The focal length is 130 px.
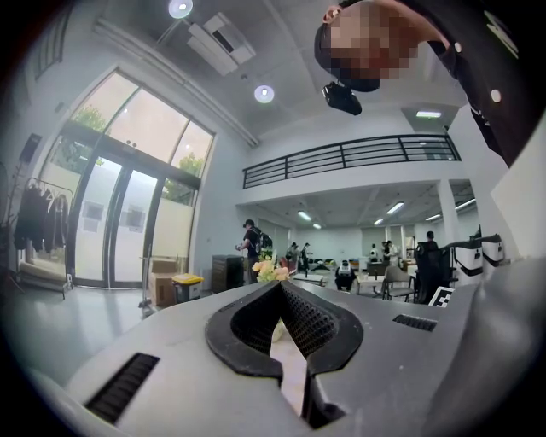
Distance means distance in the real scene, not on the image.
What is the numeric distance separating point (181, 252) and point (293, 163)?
358.4cm

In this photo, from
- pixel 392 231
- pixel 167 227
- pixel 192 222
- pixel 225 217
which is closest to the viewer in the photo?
pixel 167 227

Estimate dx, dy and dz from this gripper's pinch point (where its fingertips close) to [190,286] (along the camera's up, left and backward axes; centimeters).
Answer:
(-94.9, 124.8, -143.0)

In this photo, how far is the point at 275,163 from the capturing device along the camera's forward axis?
3608mm

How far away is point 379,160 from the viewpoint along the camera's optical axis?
2332 mm

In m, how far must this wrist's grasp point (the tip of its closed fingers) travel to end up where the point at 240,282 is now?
3.103

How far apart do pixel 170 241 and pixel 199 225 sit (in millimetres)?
748

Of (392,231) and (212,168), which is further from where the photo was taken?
(392,231)

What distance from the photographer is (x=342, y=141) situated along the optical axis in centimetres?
275.4

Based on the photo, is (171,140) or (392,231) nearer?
(171,140)

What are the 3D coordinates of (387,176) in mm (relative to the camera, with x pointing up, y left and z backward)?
(830, -2241, -2046)

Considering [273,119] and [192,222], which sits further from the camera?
[273,119]

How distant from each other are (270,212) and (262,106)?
4052 millimetres

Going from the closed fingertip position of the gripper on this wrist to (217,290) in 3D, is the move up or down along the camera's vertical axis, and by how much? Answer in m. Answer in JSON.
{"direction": "down", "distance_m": 1.572}

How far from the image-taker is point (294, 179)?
9.854 feet

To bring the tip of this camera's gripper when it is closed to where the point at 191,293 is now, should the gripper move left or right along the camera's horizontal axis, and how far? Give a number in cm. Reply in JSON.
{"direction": "left", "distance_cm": 125.5}

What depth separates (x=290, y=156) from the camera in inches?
131.52

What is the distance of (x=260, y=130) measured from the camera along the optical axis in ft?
13.159

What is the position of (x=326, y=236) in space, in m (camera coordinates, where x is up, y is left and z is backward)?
(-0.966, -2.495, -6.126)

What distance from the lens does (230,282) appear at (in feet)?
8.213

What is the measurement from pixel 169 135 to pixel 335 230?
716.8 centimetres

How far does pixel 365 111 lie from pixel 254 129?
3.677 metres

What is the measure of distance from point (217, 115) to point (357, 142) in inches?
149.90

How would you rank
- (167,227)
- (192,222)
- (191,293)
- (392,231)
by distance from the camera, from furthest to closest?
1. (392,231)
2. (192,222)
3. (167,227)
4. (191,293)

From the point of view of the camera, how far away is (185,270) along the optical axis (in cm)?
254.1

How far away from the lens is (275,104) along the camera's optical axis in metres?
3.443

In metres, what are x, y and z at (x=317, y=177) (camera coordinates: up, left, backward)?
(0.906, -0.933, -2.740)
